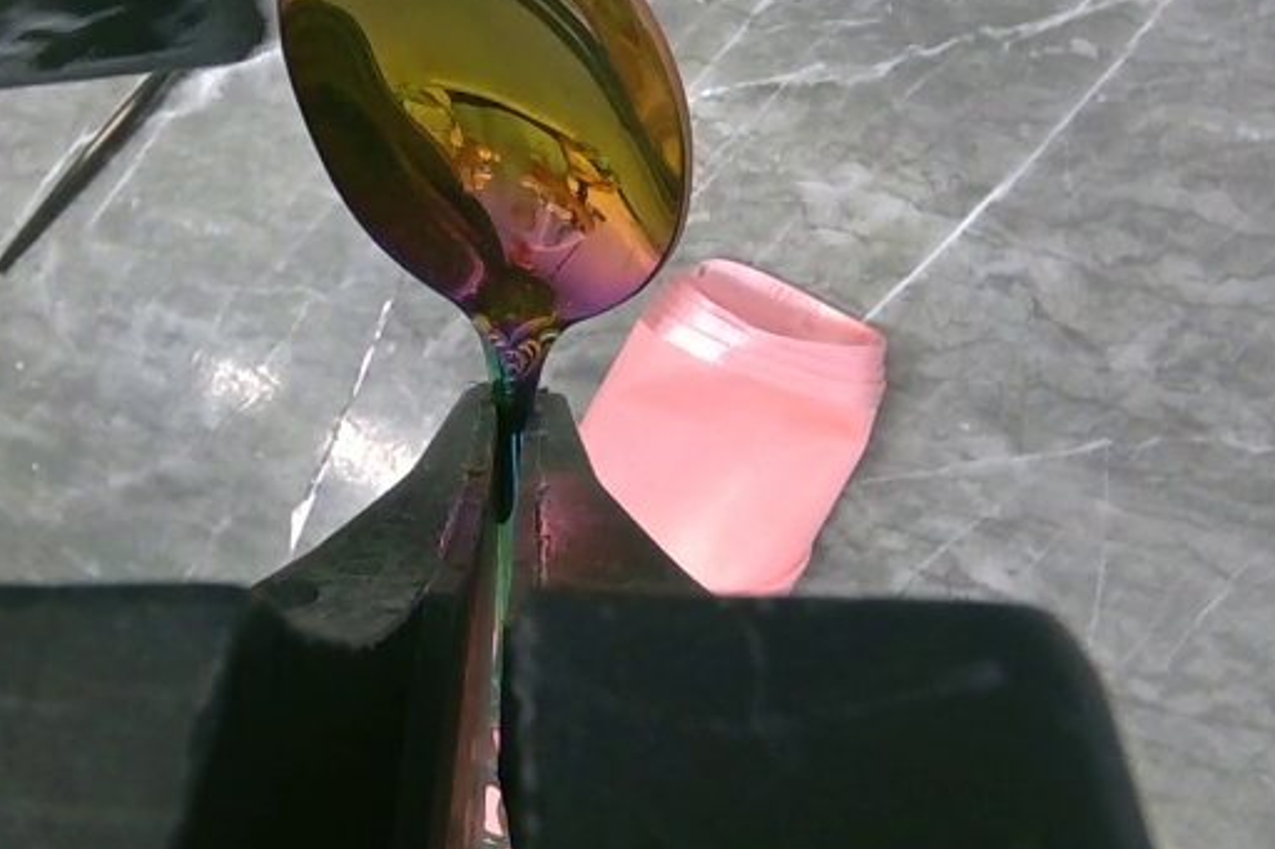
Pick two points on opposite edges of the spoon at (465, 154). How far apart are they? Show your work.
True size ≈ 4.4 cm
Endpoints: (352, 210), (669, 55)
Size in the image = sqrt((669 - 352)^2 + (210 - 55)^2) = 353 px
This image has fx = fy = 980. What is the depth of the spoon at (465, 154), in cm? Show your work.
Distance from the camera = focal length * true size / size in the image = 980 * 4.4 / 353 = 12.2 cm
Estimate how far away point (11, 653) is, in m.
0.033
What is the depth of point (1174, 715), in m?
0.316
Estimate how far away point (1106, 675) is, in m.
0.321
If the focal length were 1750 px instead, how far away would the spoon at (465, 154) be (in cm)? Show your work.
Distance from the camera = focal length * true size / size in the image = 1750 * 4.4 / 353 = 21.8 cm
